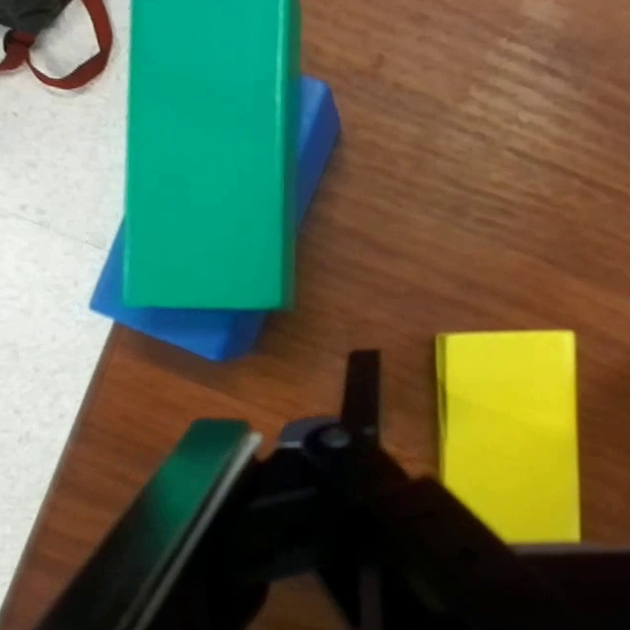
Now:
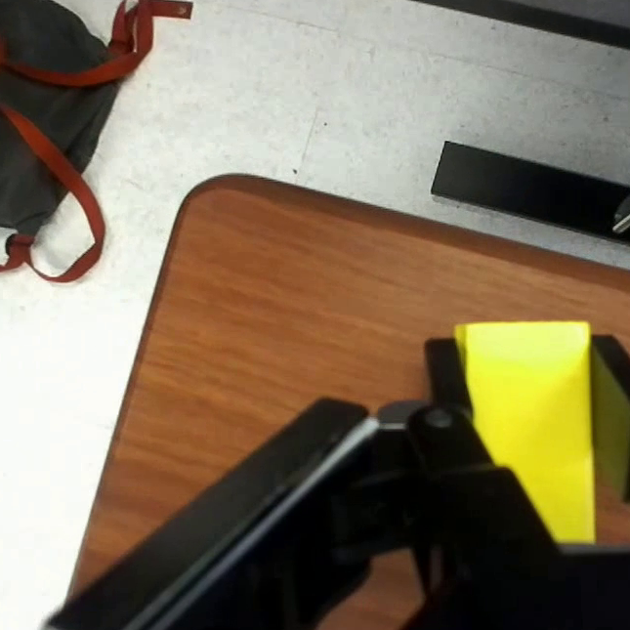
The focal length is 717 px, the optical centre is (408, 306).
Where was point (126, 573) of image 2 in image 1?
on the gripper
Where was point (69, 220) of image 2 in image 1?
[74, 25]
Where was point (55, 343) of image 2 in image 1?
[49, 154]
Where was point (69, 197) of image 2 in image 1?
[76, 1]
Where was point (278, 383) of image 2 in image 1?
out of view
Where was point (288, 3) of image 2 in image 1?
out of view
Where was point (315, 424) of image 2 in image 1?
on the gripper
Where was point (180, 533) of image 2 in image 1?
on the gripper
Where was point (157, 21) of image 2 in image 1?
out of view
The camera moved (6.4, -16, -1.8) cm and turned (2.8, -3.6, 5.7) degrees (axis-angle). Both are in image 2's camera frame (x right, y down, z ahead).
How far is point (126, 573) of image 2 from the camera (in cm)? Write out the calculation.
Match in image 1: it moves with the camera, so can't triangulate
Depth ≈ 8.9 cm
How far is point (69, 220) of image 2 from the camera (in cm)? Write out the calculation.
Match in image 1: (74, 25)
Lens distortion: small
With the camera's turn undone = (74, 25) rotated by (-2.8, 3.6, -5.7) degrees = (109, 102)
Shift in y = 102 − 220 = -118 px
Pixels from centre = 102 − 306 = -204 px
Depth = (focal length × move down − pixels from centre × move ahead) / shift = (717 × (-16) − (-204) × (-1.8)) / (-118) = (-11472 − 367.2) / (-118) = -11839.2 / (-118) = 100.3 cm
